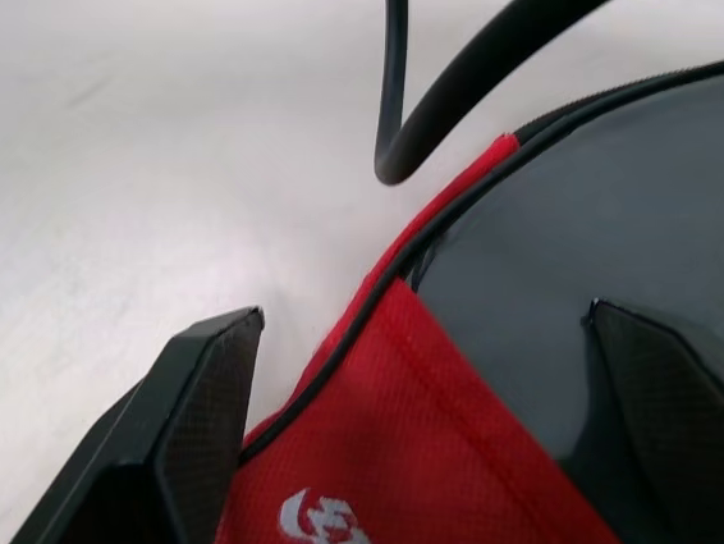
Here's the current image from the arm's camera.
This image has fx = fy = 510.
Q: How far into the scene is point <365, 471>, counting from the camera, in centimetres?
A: The distance between the lens and point <365, 471> is 8.9 centimetres.
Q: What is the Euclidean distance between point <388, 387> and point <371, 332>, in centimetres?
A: The vector from point <388, 387> to point <371, 332> has a length of 1.1 centimetres.
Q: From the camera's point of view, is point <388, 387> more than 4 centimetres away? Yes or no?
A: yes
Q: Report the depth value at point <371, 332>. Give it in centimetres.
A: From the lens, point <371, 332> is about 9.9 centimetres away.
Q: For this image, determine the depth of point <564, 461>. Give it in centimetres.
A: Point <564, 461> appears at a camera distance of 9.0 centimetres.
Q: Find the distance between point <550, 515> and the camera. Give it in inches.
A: Measured from the camera, point <550, 515> is 3.2 inches away.
